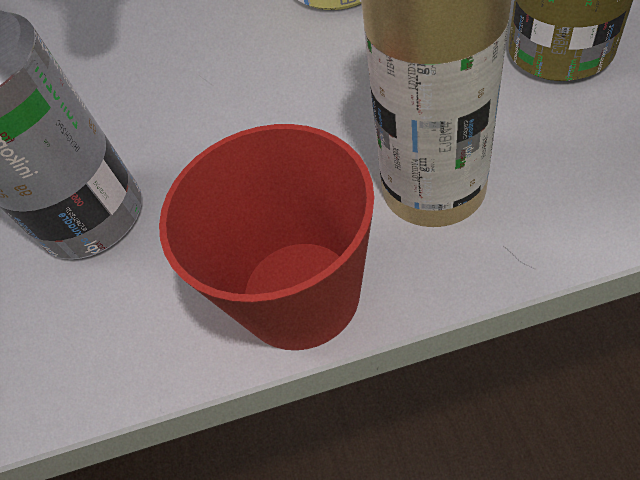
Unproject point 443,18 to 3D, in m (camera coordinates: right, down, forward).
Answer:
(0.043, -0.077, 0.201)

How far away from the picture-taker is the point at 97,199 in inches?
11.96

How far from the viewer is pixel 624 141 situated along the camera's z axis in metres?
0.317

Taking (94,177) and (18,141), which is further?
(94,177)

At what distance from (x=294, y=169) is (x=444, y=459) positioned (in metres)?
0.718

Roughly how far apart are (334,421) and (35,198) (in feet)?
2.375

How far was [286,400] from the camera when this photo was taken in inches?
11.48

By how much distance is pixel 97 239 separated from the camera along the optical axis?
0.319 m

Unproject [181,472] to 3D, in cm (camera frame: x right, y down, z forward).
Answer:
(-21.9, 36.7, 91.1)

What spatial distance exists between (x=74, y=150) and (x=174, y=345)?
0.108m

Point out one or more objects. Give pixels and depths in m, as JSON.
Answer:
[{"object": "cup", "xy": [274, 231], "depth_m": 0.299}]

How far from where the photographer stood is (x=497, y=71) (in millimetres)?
235

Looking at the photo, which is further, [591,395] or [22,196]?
[591,395]

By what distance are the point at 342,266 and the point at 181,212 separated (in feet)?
0.261

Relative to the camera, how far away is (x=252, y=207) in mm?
284

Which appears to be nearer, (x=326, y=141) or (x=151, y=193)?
(x=326, y=141)

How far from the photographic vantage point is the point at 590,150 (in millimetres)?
317

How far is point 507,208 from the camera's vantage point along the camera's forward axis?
1.001 ft
